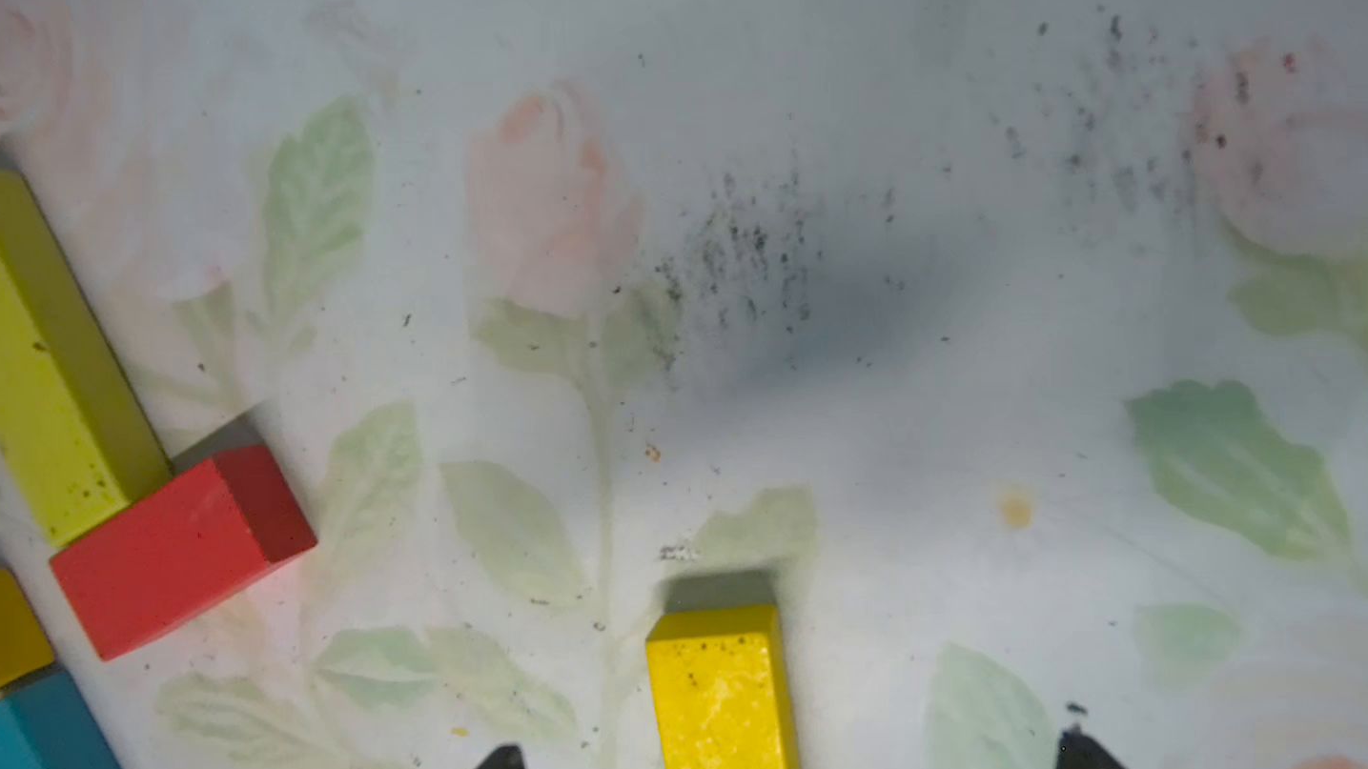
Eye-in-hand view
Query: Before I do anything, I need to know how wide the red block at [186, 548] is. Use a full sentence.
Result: The physical width of the red block at [186, 548] comes out to 30 mm.
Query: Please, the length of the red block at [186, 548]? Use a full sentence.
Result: The actual length of the red block at [186, 548] is close to 65 mm.
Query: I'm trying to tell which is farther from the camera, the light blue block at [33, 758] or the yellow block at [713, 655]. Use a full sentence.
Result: Depth comparison of the light blue block at [33, 758] and the yellow block at [713, 655]: the farther is the light blue block.
